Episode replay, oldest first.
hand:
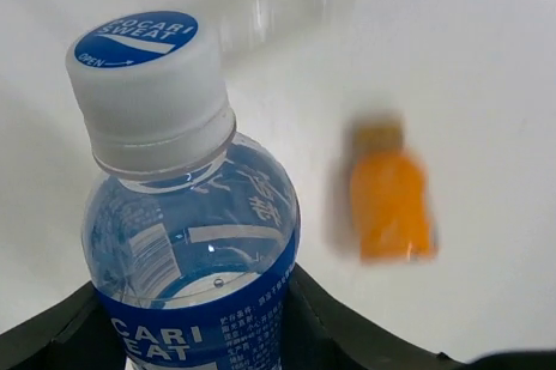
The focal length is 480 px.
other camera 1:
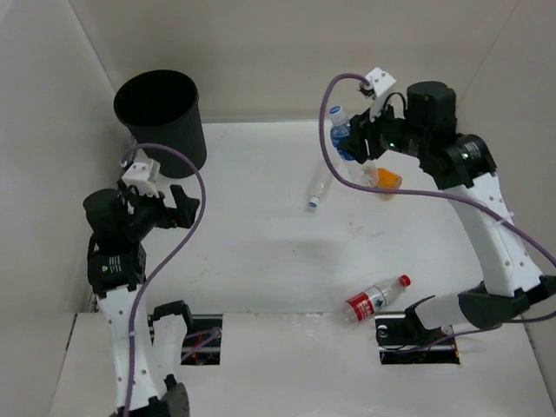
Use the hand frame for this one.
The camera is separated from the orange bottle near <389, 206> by 0.371 meters.
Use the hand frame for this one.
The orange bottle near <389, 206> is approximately 0.062 meters in width.
